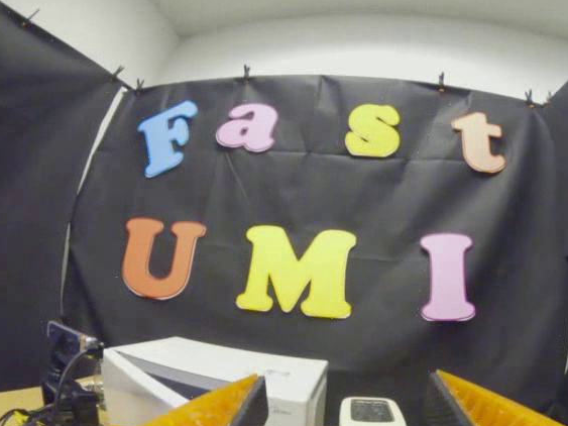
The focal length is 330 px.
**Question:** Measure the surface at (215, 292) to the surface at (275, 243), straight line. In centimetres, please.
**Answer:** 26.5

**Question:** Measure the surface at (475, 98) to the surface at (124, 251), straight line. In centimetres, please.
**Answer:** 156.6

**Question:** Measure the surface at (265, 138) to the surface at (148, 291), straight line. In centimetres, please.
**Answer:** 74.5

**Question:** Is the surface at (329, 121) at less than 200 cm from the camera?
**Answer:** yes

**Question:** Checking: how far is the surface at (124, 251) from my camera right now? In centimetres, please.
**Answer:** 107.2

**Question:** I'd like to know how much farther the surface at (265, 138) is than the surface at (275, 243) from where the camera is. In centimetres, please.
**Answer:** 16.0

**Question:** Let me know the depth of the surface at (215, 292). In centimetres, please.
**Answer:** 99.9

